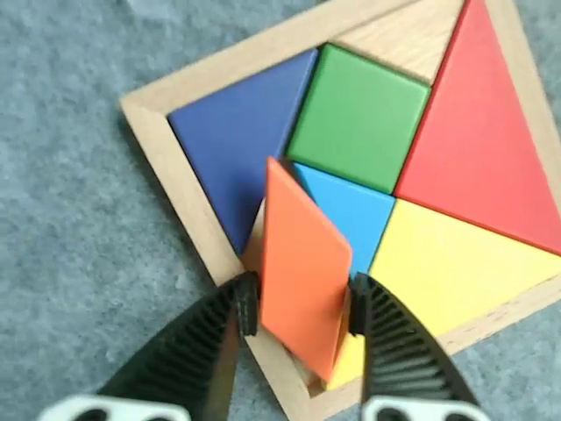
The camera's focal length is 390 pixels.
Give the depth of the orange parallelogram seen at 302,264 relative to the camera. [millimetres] 110 mm
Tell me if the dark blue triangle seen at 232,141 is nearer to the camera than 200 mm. Yep
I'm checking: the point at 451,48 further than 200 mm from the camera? Nope
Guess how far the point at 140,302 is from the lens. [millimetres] 130 mm
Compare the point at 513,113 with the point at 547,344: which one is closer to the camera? The point at 513,113
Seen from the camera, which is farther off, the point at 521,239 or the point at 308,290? The point at 521,239
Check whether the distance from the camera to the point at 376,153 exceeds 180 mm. Nope
